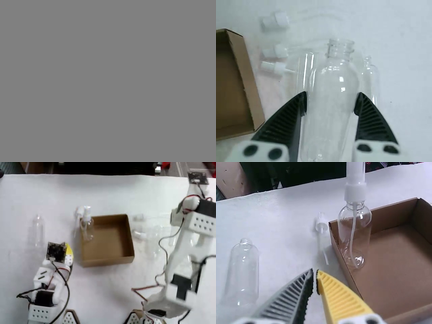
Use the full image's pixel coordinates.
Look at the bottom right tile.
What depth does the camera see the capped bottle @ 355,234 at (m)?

0.185

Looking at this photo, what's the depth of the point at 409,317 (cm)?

15.6

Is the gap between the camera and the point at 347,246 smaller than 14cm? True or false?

False.

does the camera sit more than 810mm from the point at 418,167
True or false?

False.

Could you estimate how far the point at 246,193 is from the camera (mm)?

1100

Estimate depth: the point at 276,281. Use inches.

9.2

